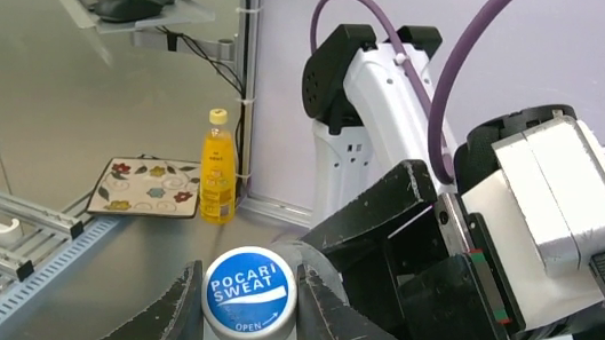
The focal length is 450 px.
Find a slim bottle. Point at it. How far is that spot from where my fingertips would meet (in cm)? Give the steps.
Where the fingertips would meet: at (253, 270), depth ~ 14.9 cm
Slim bottle: at (217, 161), depth ~ 79.6 cm
Forward = object depth - fingertip depth = 79.6 - 14.9 = 64.7 cm
Right of the fingertips ~ -6.8 cm
Down from the fingertips ~ -11.8 cm
Total distance = sqrt(forward**2 + right**2 + down**2) = sqrt(64.7**2 + (-6.8)**2 + (-11.8)**2) = 66.1 cm
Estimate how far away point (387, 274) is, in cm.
22.9
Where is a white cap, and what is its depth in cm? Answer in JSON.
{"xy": [249, 284], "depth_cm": 11.8}
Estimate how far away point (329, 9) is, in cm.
70.5
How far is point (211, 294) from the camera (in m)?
0.128
